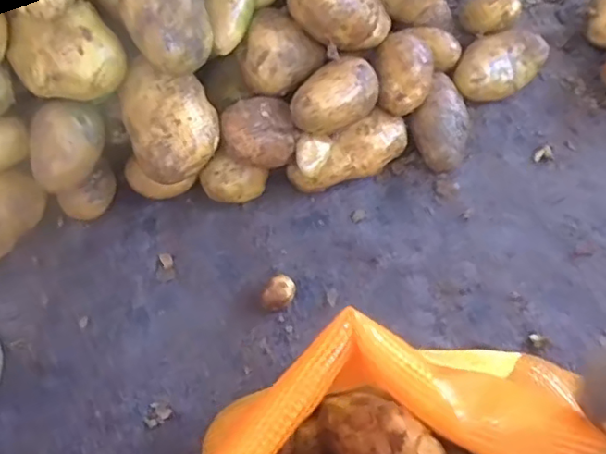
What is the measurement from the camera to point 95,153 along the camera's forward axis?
51.3cm

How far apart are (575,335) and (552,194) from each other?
0.489 feet

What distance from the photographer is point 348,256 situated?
0.58m

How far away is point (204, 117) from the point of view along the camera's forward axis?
515 millimetres

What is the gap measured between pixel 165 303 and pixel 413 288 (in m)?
0.24

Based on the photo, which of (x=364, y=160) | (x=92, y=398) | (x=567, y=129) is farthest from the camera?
(x=567, y=129)

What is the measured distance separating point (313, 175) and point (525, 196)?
0.23m

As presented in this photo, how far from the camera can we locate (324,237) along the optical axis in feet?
1.94

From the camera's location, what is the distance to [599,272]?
587 mm

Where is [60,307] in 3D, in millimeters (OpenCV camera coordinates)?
(-238, 79, 553)

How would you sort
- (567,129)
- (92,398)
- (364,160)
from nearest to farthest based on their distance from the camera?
(92,398) → (364,160) → (567,129)

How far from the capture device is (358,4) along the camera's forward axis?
1.723ft

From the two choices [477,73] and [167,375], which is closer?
[167,375]

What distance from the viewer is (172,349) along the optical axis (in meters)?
0.54

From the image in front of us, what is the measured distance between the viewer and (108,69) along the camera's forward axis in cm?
48.3

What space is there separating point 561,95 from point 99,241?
52.0 centimetres

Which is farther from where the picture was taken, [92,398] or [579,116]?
[579,116]

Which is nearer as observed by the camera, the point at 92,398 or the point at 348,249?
the point at 92,398

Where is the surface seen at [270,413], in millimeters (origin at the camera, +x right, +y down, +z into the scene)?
(-19, 109, 333)

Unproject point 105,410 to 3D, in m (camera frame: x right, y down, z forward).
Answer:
(-0.179, 0.167, 0.514)

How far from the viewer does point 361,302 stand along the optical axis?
56.6cm

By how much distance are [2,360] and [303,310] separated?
288 mm

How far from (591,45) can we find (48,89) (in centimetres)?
57.3
